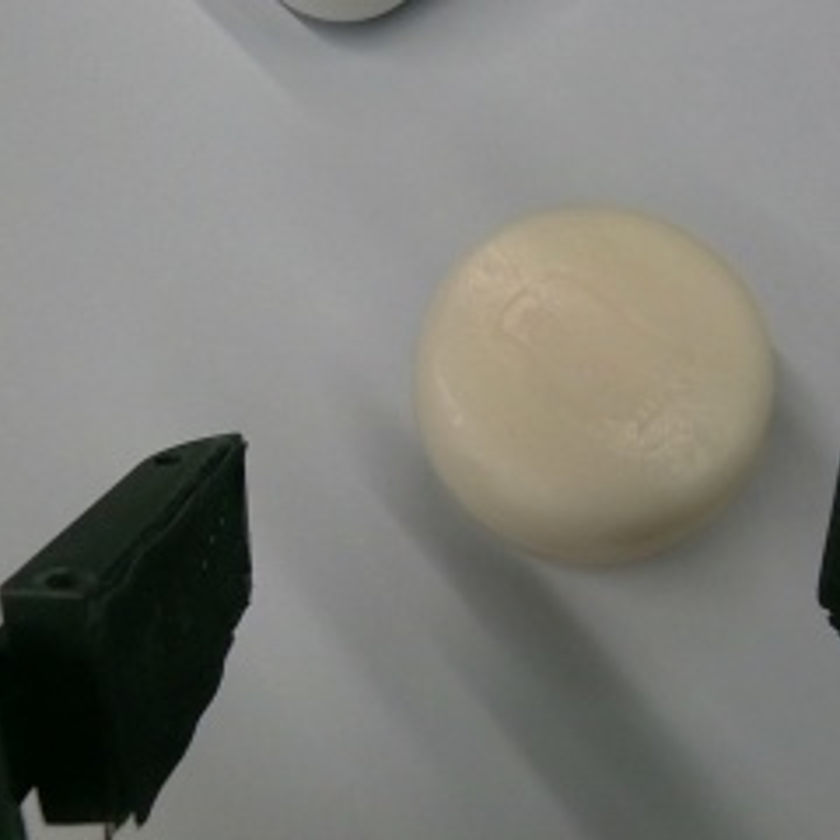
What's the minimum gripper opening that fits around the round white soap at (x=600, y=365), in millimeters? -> I'd estimate 61 millimeters.
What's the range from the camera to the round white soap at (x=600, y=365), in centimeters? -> The camera is 13 centimeters from the round white soap at (x=600, y=365).
